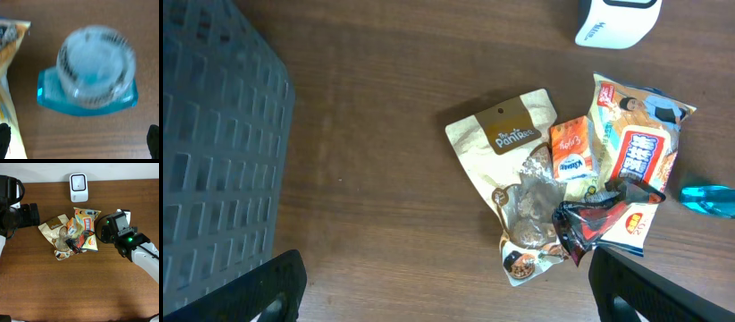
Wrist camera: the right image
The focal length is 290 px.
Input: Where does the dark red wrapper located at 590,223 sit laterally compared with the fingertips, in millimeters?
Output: Right 168mm
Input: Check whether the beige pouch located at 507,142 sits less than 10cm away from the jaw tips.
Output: No
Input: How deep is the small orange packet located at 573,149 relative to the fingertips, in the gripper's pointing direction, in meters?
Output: About 0.254m
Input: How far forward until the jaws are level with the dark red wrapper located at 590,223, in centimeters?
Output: About 20.6cm
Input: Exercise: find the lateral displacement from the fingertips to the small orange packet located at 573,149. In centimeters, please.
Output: Right 15.2cm
